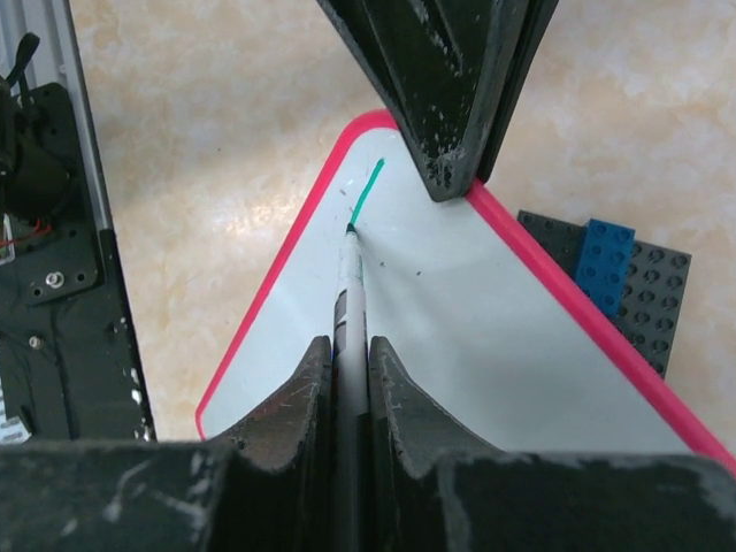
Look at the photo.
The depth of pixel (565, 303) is 135 millimetres.
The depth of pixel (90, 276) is 410 millimetres.
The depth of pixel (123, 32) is 464 millimetres.
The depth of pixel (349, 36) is 135 millimetres.
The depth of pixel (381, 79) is 138 millimetres.
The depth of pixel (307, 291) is 210 millimetres.
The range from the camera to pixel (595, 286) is 339 millimetres.
